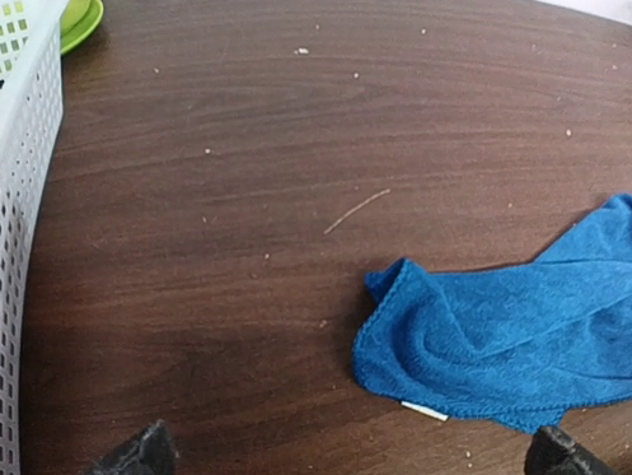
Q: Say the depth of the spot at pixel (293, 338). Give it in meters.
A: About 0.215 meters
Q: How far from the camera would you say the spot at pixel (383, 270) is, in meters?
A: About 0.241 meters
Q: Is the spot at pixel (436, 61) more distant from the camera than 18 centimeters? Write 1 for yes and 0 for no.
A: 1
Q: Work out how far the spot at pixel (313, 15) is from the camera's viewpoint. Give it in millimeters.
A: About 392 millimeters
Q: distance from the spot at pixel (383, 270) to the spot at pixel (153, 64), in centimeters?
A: About 26.0 centimeters
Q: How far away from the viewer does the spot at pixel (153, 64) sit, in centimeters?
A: About 33.0 centimeters
